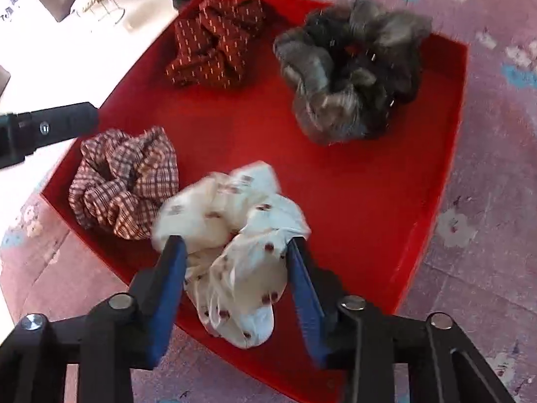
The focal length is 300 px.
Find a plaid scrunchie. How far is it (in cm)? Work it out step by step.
Location: (124, 182)
Edges: (112, 235), (137, 134)
Apparent span = √((137 − 112)² + (235 − 134)²) = 104 px
True span ≈ 6.7 cm
Depth = focal length × true span ÷ apparent span = 300 × 6.7 ÷ 104 = 19.3 cm
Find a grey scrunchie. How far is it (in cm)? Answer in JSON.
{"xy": [354, 71], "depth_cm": 16.1}
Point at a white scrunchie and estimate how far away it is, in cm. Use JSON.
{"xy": [235, 244], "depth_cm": 11.7}
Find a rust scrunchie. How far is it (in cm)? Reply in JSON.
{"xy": [215, 47], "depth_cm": 22.3}
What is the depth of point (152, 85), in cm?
24.4
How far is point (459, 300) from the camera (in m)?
0.12
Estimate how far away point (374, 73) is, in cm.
15.7
